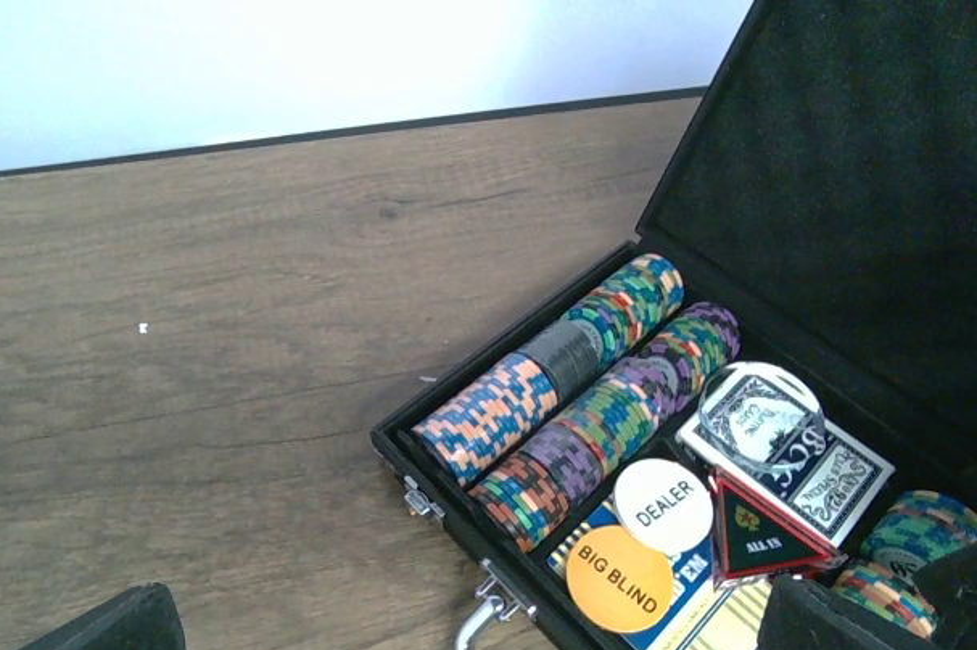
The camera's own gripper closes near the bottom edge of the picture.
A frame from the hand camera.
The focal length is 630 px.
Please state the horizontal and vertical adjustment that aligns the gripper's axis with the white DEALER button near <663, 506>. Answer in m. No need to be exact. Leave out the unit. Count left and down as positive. (-0.09, 0.10)
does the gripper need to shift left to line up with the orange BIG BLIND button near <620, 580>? no
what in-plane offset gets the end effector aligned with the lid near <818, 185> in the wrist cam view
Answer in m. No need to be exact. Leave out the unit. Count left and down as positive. (-0.18, -0.03)
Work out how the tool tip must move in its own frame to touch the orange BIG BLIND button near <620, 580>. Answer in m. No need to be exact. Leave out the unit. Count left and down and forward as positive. (-0.07, 0.12, 0.14)
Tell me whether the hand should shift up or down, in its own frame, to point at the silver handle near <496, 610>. down
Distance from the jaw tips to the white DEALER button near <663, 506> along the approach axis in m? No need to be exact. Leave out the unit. 0.17
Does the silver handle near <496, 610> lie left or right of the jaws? right
